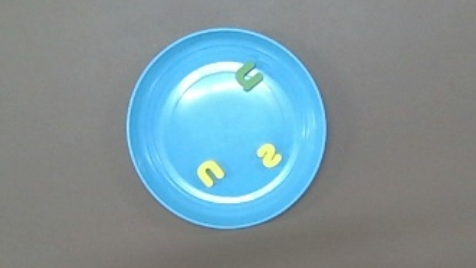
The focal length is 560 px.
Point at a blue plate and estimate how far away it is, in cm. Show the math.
Pixel: (226, 123)
Endpoints: (226, 29), (226, 228)
Span in the image = 228 - 29 = 199 px
Physical span ~ 19.7 cm
Distance = focal length * physical span / span in the image = 560 * 19.7 / 199 = 55.4 cm
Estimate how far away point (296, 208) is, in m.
0.586
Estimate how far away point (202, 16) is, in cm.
55.9
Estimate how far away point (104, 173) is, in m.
0.581
